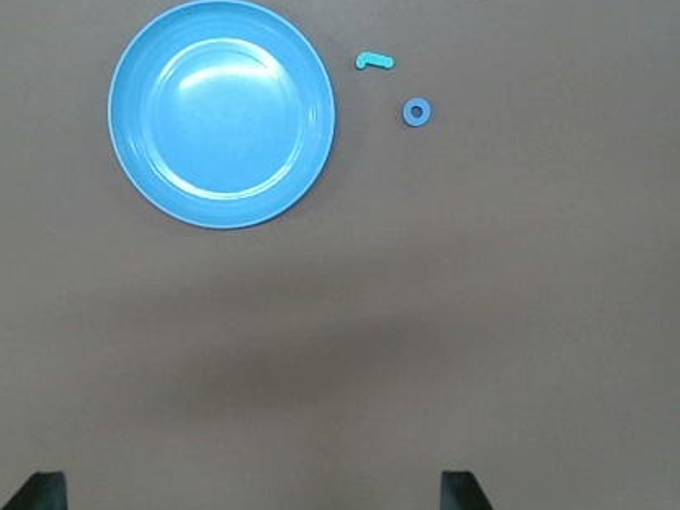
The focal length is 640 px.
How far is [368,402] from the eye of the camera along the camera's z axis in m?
0.637

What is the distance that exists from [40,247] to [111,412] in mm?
177

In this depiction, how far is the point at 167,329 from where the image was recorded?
0.602 meters

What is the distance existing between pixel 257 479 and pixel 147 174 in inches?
12.79

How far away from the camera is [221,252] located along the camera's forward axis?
593 mm

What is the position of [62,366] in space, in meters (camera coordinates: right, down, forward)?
(-0.270, 0.109, 0.600)

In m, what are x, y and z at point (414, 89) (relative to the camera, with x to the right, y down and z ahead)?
(0.067, -0.151, 0.580)

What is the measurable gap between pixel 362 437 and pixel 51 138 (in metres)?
0.415

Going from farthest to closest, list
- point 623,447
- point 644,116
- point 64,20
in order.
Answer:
point 623,447 → point 644,116 → point 64,20

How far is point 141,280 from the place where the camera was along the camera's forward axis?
0.591 metres

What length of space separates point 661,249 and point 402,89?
0.976 ft

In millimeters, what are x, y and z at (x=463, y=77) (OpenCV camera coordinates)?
(111, -161, 582)

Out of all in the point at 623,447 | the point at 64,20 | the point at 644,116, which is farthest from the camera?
the point at 623,447

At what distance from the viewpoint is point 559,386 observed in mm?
654

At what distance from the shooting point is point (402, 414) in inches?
25.30

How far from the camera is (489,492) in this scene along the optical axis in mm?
670

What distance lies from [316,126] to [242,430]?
0.307m

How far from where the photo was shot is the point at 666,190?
2.041 feet

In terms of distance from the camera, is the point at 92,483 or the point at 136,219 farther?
the point at 92,483

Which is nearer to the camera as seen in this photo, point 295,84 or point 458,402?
point 295,84

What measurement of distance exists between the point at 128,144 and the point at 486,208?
33.5cm

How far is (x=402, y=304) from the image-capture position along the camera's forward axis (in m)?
0.620

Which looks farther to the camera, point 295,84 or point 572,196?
point 572,196
